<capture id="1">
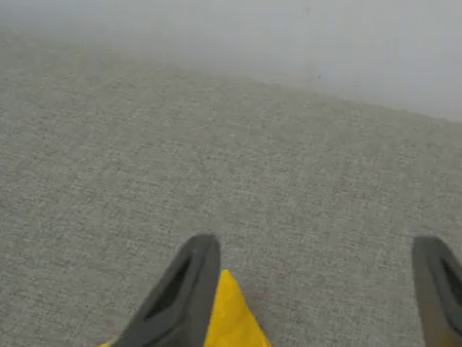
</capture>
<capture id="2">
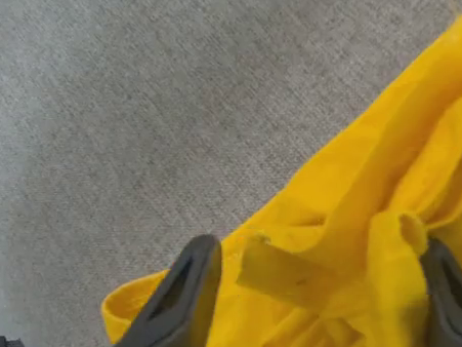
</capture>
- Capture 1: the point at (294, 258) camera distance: 22.8cm
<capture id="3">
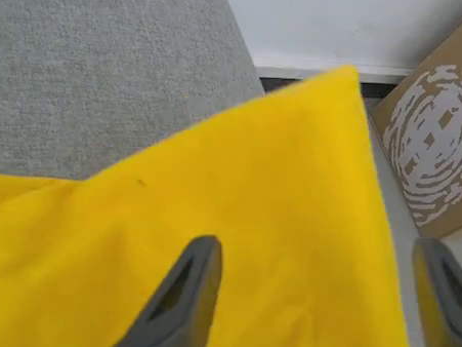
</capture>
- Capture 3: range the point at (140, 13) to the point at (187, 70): 3.7cm
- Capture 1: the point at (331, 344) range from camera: 19.9cm
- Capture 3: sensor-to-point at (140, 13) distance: 26.3cm
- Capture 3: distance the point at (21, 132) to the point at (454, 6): 63.9cm
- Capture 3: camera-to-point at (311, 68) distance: 71.3cm
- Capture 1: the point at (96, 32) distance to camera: 51.3cm
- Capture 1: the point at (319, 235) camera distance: 23.7cm
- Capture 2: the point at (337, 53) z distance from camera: 14.8cm
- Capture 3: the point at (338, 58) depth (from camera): 71.6cm
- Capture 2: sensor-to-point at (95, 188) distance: 18.1cm
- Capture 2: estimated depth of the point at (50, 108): 19.7cm
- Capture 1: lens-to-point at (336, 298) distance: 21.3cm
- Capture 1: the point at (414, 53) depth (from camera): 39.5cm
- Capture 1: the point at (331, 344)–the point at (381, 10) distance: 27.5cm
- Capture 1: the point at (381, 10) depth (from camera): 37.8cm
